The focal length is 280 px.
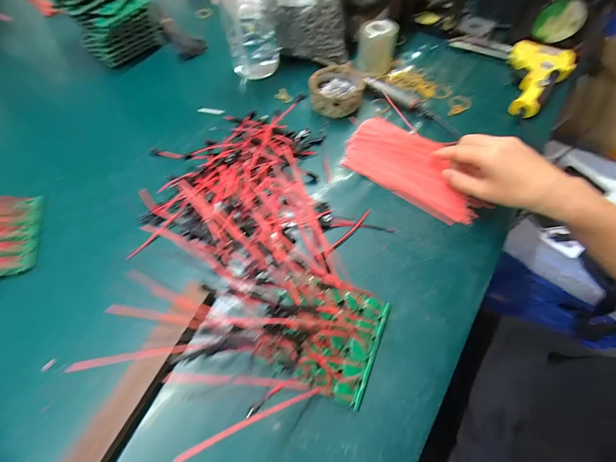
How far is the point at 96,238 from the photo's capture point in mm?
365

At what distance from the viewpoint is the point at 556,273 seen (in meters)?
0.709

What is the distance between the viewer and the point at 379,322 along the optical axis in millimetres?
303

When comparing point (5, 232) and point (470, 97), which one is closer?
point (5, 232)

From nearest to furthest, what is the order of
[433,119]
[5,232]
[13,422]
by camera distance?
[13,422] < [5,232] < [433,119]

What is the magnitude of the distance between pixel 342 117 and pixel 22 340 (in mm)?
503

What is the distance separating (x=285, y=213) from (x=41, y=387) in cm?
32.0

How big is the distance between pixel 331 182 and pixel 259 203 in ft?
0.358

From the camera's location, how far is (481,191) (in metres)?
0.320

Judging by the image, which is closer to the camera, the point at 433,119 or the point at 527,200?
the point at 527,200

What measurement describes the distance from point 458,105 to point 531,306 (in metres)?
0.767

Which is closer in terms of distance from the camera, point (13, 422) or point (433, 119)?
point (13, 422)

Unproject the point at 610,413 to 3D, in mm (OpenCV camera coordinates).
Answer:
(264, 159, 246)

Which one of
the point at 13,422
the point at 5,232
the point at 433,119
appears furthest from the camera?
the point at 433,119

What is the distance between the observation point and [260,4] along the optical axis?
1.642ft

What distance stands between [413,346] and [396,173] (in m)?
0.225

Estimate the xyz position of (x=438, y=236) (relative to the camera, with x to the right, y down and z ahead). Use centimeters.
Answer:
(16.5, 0.7, 35.7)

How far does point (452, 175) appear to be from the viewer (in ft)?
1.141

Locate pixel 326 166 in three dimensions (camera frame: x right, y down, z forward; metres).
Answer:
(0.028, -0.095, 0.417)

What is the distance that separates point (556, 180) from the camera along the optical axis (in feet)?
0.945

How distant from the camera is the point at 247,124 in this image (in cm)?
43.2

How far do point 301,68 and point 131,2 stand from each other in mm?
316

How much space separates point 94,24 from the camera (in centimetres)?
47.9
